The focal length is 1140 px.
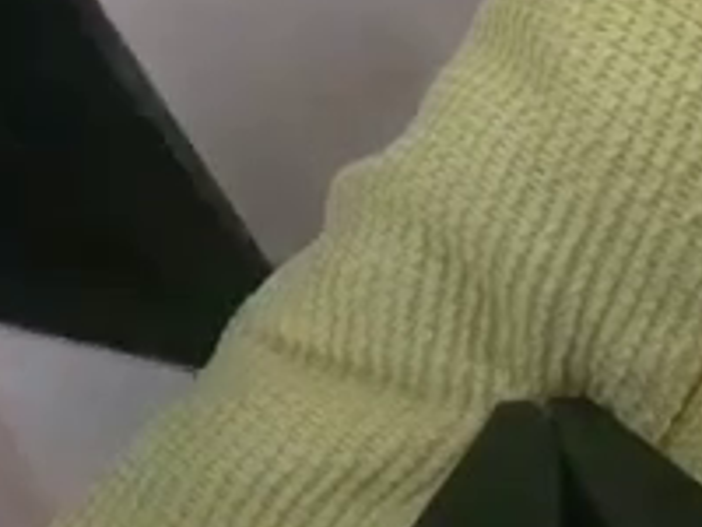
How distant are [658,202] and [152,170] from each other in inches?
2.26

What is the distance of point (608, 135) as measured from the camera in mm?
108

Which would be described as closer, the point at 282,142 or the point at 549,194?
the point at 549,194

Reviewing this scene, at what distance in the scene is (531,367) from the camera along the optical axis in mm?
113

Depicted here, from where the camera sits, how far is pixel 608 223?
0.108 metres

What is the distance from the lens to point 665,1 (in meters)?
0.107

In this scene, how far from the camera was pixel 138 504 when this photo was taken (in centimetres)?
12.6

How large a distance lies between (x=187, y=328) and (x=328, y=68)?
4.1 cm

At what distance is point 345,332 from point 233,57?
5.7cm

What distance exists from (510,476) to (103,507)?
58 mm

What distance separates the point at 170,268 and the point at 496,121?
0.143 ft

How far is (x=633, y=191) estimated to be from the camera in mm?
107

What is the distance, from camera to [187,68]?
0.544 ft

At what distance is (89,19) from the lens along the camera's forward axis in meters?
0.121

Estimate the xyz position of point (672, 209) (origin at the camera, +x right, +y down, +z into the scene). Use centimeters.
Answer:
(3.0, -0.5, 10.6)

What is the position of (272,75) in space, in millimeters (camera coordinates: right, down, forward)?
(-11, -26, 157)

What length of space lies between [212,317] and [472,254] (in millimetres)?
38

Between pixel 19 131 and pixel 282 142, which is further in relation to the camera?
pixel 282 142

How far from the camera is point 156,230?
13.4 cm

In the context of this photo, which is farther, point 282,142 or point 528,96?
point 282,142

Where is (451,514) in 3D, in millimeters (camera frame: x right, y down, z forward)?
(7, 17, 79)
